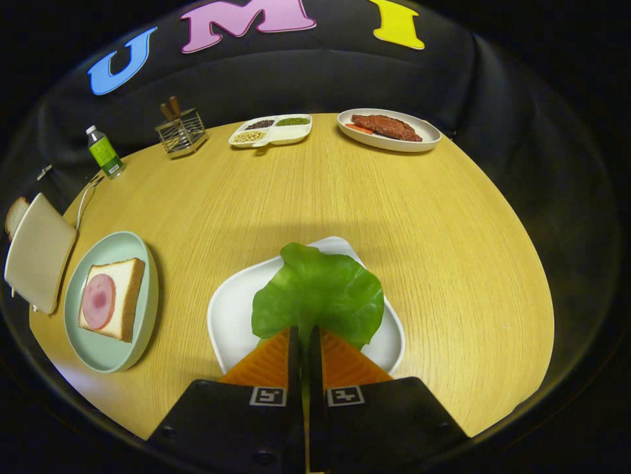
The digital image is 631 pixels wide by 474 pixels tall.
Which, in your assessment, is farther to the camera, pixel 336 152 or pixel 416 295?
pixel 336 152

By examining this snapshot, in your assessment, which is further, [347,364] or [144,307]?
[144,307]

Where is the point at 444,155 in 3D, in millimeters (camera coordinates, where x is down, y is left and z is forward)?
(-184, -250, 337)

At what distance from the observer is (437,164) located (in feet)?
1.014

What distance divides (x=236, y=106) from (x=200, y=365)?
687mm

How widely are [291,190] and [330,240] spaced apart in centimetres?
10.7

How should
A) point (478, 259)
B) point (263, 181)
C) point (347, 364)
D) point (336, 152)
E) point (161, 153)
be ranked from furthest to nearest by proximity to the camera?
point (161, 153), point (336, 152), point (263, 181), point (478, 259), point (347, 364)

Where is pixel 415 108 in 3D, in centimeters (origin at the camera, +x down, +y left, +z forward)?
(-47.7, -32.7, 52.2)

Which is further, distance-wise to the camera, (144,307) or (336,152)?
(336,152)

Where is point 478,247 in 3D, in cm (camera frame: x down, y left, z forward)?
(1.1, -18.6, 19.5)

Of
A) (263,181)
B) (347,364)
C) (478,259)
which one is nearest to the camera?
(347,364)

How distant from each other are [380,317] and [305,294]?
58 mm

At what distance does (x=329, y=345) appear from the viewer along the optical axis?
0.370ft

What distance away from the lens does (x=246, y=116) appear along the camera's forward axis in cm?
52.8

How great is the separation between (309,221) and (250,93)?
0.534 metres

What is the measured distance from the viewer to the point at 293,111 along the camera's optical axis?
1.750 ft

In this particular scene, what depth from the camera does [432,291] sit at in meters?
0.168

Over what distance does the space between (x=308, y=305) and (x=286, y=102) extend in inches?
24.46

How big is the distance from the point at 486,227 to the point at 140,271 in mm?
421

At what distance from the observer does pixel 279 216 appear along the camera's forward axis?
0.241m

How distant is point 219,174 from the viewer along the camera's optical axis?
319mm

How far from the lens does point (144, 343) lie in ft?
0.417

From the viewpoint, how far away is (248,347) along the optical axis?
0.146 meters
